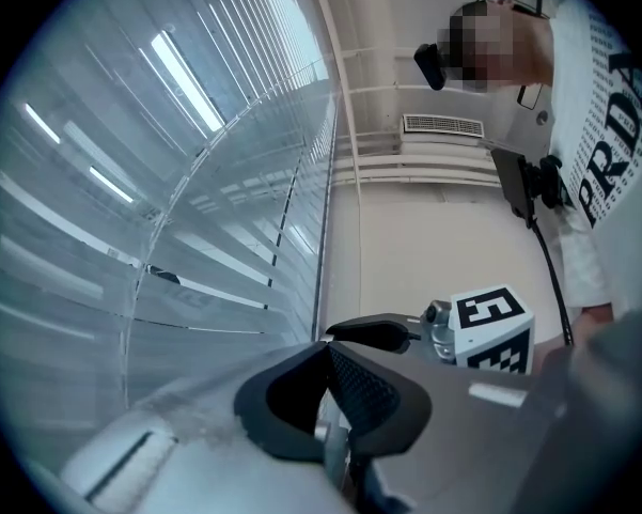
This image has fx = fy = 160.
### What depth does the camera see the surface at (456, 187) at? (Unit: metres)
1.64 metres

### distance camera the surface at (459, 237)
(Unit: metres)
1.39 metres

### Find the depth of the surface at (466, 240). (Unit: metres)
1.36 metres

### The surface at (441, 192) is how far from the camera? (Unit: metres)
1.64 metres

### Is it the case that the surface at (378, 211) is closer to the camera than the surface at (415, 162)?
no

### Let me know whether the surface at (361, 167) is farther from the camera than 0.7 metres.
yes

